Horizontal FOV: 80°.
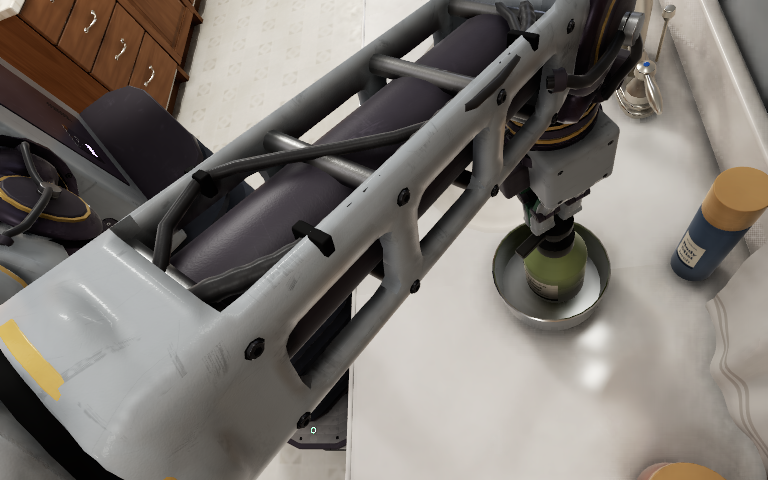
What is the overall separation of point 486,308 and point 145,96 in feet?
1.963

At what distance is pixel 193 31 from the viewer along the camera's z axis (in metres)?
2.795

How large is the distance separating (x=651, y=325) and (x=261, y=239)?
58.0cm

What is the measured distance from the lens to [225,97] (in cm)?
243.5

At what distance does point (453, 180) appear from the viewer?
18.4 cm

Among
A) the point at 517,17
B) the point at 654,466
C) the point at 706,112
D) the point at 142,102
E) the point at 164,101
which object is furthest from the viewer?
the point at 164,101

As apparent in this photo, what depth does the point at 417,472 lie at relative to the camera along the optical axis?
588mm

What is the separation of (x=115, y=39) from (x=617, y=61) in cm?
241.1

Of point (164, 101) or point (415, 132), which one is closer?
point (415, 132)

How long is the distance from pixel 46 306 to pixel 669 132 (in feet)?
2.484

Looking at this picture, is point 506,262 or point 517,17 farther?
point 506,262

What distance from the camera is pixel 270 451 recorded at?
0.133 metres

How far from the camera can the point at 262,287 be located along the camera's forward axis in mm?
110

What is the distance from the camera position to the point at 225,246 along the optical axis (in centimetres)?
13.0

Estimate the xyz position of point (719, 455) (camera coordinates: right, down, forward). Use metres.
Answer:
(0.362, 0.233, 0.497)

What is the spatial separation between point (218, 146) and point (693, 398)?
2223 millimetres

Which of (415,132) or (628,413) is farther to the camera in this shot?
(628,413)

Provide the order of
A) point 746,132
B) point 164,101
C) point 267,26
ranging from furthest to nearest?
point 267,26 → point 164,101 → point 746,132

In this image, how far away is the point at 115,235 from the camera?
0.126m

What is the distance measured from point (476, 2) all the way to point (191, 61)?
287.7cm

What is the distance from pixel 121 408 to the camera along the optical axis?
9.2cm

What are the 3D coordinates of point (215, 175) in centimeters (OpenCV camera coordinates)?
(-5.3, -2.0, 14.5)

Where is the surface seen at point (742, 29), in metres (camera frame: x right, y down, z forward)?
(0.429, -0.252, 0.551)
